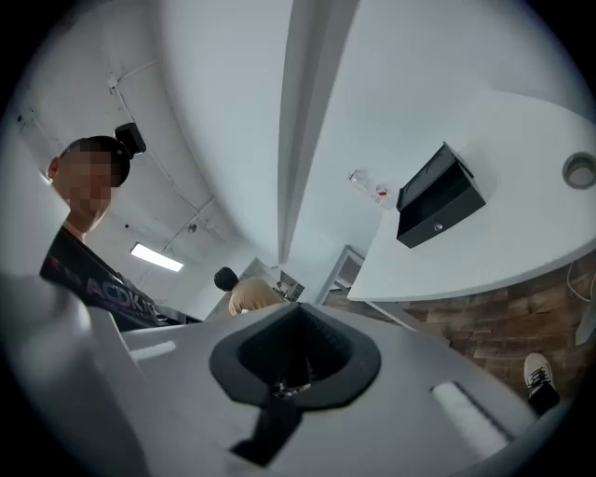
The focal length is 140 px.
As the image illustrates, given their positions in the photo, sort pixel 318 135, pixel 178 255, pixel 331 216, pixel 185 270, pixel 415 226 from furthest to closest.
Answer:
pixel 185 270, pixel 178 255, pixel 331 216, pixel 318 135, pixel 415 226

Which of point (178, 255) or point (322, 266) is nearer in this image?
point (322, 266)

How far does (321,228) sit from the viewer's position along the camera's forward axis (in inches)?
53.28

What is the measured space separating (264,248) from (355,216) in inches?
85.41

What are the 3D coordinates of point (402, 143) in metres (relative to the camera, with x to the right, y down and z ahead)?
(0.451, -0.406, 0.468)

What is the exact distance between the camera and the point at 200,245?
291.2 centimetres

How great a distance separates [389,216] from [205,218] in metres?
3.01

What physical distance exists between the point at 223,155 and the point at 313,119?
0.97 metres

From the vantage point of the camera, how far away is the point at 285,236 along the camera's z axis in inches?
80.02

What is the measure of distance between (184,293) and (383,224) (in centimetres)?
426.4

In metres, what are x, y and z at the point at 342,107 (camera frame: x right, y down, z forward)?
(0.196, -0.590, 0.501)

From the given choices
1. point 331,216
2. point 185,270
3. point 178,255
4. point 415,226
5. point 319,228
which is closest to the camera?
point 415,226

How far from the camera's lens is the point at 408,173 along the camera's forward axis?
1.789 feet

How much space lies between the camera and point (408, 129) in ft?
1.36

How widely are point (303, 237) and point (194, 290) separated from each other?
3.23 m

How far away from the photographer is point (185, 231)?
88.71 inches

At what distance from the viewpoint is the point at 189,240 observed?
8.350 ft

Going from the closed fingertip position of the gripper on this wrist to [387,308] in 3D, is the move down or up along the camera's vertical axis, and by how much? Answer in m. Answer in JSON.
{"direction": "down", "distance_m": 0.242}

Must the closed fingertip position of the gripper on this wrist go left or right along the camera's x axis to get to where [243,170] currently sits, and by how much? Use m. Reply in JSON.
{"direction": "left", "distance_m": 0.490}

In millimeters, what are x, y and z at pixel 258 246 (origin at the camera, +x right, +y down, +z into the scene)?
(-924, 241, 3079)

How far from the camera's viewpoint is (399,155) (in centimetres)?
51.3

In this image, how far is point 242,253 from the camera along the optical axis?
3.41 metres

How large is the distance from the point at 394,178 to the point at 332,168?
0.36 metres

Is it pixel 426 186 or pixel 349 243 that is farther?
pixel 349 243

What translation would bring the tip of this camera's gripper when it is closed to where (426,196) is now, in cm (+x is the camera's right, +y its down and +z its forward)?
(37.1, -16.7, 21.1)

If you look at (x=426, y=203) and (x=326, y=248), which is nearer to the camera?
(x=426, y=203)

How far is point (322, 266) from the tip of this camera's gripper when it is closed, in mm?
2027
